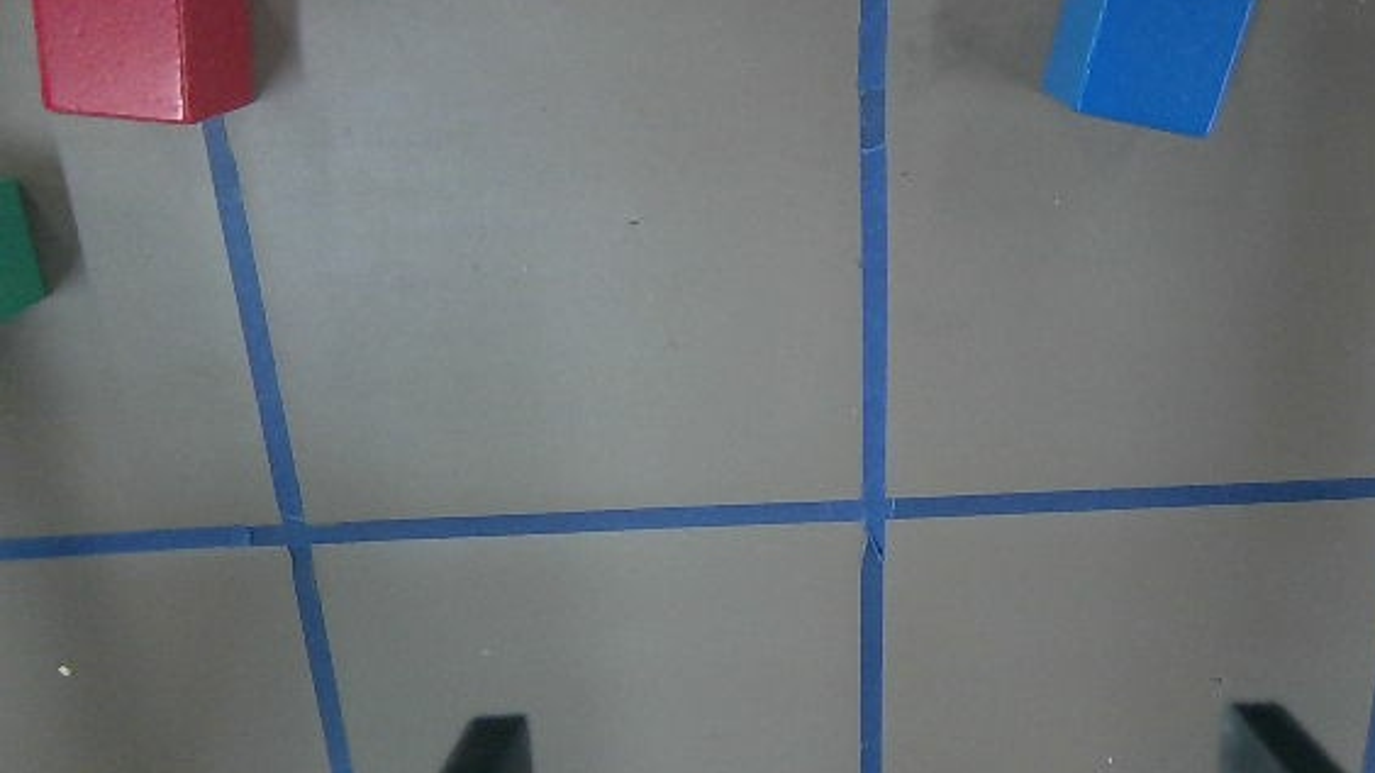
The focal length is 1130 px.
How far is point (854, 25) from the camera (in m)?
0.419
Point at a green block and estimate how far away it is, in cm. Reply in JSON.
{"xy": [18, 259], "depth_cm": 42.7}
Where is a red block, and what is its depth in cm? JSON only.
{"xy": [142, 40], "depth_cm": 36.7}
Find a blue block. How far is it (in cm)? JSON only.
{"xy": [1147, 47], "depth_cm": 37.5}
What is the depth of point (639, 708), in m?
0.517
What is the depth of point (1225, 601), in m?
0.507
